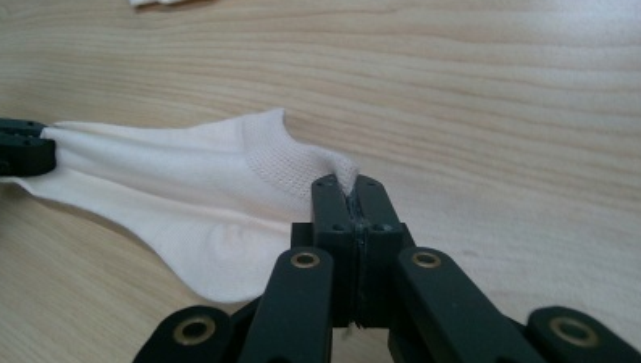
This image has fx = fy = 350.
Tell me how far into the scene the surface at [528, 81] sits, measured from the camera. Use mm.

approximately 136 millimeters

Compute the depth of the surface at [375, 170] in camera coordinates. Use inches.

approximately 5.4 inches

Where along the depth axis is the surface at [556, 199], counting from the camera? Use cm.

approximately 11.3 centimeters

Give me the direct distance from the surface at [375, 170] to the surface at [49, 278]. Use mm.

approximately 159 millimeters

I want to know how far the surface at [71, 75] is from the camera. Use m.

approximately 0.243 meters

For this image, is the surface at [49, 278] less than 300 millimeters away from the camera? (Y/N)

Y

